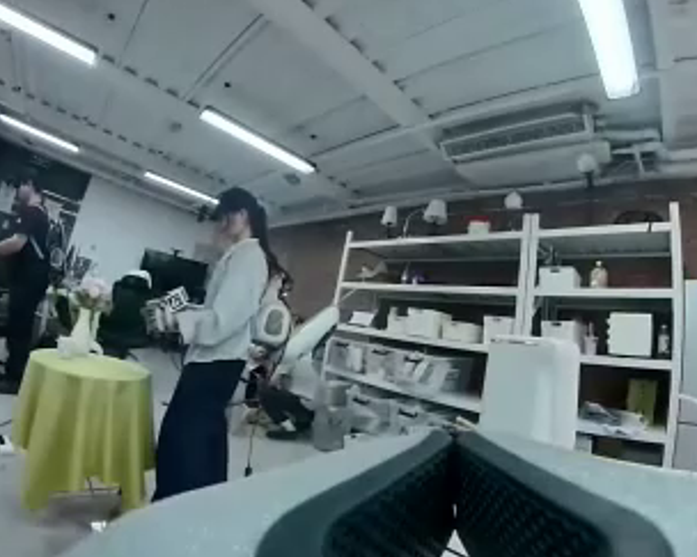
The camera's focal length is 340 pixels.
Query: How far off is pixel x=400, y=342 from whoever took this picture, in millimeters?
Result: It's roughly 3245 millimeters from the lens.
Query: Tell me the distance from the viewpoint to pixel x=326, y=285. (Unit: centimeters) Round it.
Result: I'd estimate 512 centimeters.
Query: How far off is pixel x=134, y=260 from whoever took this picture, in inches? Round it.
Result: Somewhere near 247 inches.
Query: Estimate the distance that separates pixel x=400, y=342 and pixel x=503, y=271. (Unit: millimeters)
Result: 1192 millimeters or so.
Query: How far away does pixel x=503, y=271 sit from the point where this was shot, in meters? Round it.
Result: Roughly 2.98 meters from the viewpoint.
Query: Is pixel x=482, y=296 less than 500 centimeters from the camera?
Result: Yep.
